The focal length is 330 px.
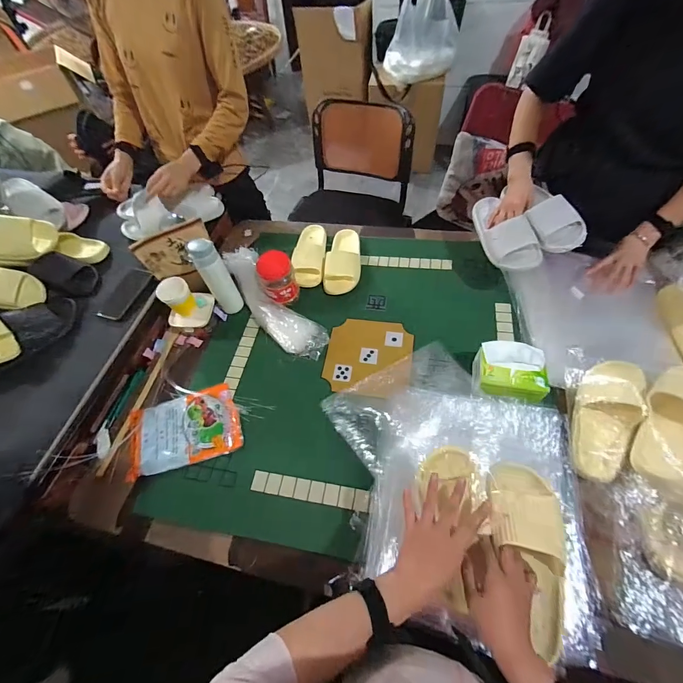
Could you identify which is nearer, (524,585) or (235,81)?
(524,585)

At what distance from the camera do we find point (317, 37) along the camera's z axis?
1.875 meters

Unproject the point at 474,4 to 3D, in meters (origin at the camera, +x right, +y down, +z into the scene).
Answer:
(0.631, -1.599, 1.574)

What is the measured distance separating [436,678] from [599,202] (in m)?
0.997

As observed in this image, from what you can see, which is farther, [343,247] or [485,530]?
[343,247]

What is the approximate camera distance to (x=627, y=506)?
1.880ft

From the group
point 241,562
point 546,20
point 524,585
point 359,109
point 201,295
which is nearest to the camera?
point 524,585

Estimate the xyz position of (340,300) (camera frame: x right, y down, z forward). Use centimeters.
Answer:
(-0.3, -11.1, 90.6)

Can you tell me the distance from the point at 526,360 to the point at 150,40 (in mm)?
1141

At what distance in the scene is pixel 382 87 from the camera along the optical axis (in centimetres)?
173.9

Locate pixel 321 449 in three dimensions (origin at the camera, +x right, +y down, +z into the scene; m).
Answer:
(-0.043, 0.235, 0.723)

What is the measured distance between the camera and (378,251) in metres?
0.983

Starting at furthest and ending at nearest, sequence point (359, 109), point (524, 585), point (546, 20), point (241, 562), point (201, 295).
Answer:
point (546, 20) → point (359, 109) → point (201, 295) → point (241, 562) → point (524, 585)

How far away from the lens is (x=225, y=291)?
86.8 cm

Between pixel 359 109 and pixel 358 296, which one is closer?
pixel 358 296

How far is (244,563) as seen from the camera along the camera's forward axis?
0.615 metres

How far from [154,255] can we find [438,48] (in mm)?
1657

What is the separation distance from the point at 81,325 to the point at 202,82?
69.5 cm

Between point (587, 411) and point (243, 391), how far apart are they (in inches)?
28.66

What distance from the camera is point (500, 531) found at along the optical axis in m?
0.459

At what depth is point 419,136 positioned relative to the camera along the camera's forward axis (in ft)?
6.014

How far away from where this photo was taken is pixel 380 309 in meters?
0.884

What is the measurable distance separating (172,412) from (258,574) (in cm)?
39.4
